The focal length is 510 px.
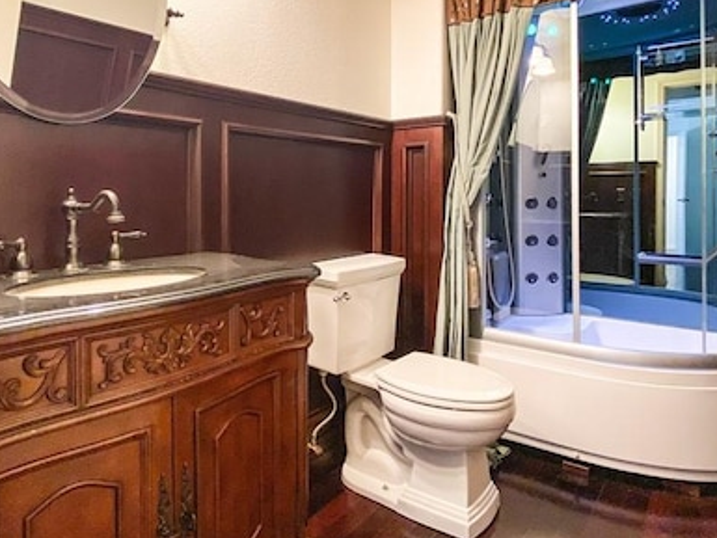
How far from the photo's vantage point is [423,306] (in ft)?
8.06

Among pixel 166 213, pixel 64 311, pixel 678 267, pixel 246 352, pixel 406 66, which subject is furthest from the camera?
pixel 678 267

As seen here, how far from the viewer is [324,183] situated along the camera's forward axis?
6.85ft

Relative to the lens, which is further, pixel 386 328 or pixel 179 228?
pixel 386 328

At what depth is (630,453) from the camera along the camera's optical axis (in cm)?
201

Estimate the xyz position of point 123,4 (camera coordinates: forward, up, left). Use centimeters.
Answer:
(134, 74, 65)

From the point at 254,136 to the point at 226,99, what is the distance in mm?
176

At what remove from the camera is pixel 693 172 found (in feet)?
8.94

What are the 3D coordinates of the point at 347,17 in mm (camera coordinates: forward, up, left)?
(2095, 1083, 49)

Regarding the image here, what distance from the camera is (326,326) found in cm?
185

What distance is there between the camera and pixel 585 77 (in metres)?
2.72

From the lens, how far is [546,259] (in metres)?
2.84

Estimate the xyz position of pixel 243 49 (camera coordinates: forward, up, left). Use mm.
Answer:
(1668, 755, 395)

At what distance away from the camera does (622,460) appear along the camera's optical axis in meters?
2.03

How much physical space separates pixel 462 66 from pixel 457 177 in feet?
1.68

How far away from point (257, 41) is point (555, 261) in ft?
6.39

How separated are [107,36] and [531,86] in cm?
195

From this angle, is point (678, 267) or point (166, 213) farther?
point (678, 267)

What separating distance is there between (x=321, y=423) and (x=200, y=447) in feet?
3.64

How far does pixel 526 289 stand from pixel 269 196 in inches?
65.2

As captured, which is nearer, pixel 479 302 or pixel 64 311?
pixel 64 311

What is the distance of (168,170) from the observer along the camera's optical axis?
1.51 metres

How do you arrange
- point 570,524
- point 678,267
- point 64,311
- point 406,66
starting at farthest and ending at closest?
point 678,267
point 406,66
point 570,524
point 64,311
